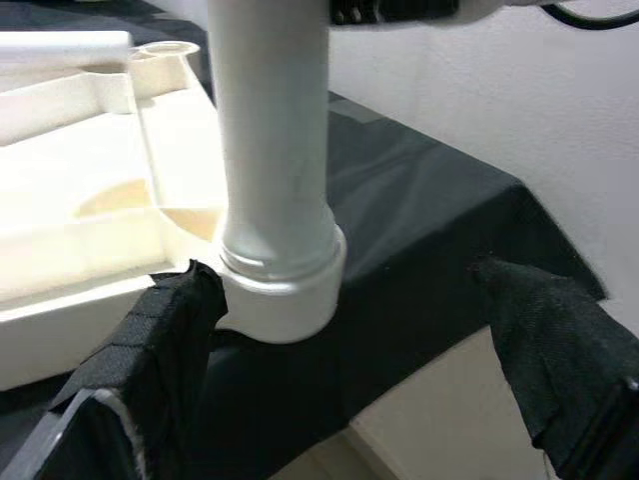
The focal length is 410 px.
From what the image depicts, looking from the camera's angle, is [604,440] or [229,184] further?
[229,184]

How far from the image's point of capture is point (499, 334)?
0.092 meters

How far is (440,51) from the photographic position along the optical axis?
38.5 cm

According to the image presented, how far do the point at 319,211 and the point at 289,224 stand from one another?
0.048 ft

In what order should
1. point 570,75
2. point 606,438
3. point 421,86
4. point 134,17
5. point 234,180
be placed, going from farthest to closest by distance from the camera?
point 134,17
point 421,86
point 570,75
point 234,180
point 606,438

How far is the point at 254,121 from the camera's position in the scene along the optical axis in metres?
0.146

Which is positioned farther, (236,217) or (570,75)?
(570,75)

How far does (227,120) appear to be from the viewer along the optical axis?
0.497ft

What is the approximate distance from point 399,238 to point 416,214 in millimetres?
36

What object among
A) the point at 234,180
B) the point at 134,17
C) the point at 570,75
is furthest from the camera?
the point at 134,17

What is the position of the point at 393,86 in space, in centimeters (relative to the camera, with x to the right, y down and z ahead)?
(8.0, -17.0, 44.8)

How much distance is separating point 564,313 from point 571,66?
0.305m

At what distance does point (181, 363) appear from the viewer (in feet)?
0.254

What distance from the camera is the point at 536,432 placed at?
7.6cm

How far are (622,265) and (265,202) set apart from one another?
0.300 metres

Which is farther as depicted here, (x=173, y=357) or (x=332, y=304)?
(x=332, y=304)

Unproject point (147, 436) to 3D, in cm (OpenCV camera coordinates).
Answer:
(-2.9, 3.2, 6.6)

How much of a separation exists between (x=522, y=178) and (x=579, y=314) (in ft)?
1.051

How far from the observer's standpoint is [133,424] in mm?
62

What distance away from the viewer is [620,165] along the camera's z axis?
29.7 centimetres

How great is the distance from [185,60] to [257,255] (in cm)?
33.6

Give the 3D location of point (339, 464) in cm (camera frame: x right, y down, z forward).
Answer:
(3.7, 45.6, 81.5)

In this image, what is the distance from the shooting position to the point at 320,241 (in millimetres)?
182
